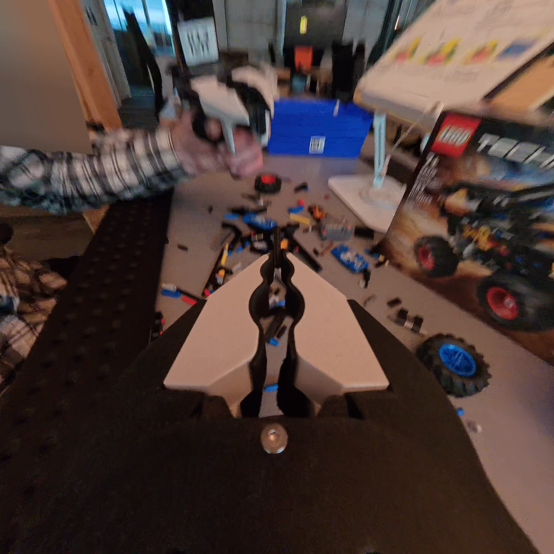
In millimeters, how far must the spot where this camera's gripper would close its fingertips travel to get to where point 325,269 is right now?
189

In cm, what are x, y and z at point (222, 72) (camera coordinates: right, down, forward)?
(-5.9, -21.8, 24.8)

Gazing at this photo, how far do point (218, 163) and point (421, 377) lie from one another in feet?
1.11

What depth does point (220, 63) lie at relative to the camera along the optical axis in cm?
26.6

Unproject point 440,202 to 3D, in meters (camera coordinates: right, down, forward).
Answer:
(0.182, -0.083, 0.259)

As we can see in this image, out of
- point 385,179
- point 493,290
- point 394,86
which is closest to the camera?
point 493,290

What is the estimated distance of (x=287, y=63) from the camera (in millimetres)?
3598

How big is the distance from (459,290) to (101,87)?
0.98m

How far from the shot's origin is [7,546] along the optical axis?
0.13m

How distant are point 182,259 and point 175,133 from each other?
18.4 cm

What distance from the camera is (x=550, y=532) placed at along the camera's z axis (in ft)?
0.51

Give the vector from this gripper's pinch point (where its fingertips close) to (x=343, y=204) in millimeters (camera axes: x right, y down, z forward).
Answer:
(134, -133, 319)

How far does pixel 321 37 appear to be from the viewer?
4.66 meters

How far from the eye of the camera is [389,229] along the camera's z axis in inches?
12.59

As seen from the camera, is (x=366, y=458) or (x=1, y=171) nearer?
(x=366, y=458)

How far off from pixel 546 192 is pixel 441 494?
0.890ft

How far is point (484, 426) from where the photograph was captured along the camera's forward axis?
19.9 centimetres

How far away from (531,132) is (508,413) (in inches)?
9.44

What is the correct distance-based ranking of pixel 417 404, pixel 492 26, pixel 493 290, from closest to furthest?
1. pixel 417 404
2. pixel 493 290
3. pixel 492 26

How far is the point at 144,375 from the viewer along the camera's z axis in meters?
0.07

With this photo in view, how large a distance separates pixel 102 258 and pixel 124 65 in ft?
21.97

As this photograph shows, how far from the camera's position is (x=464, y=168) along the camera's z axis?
0.23m

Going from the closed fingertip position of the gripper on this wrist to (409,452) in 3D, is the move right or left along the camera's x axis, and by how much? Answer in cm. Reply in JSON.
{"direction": "right", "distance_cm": 2.7}

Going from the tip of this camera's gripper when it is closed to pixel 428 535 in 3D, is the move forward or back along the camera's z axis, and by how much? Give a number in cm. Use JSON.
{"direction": "back", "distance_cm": 11.5}

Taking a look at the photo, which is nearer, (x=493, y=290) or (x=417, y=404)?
(x=417, y=404)

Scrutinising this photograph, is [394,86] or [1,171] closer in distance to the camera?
[1,171]

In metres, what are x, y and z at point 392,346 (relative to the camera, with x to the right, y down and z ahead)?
(0.037, 0.022, 0.075)
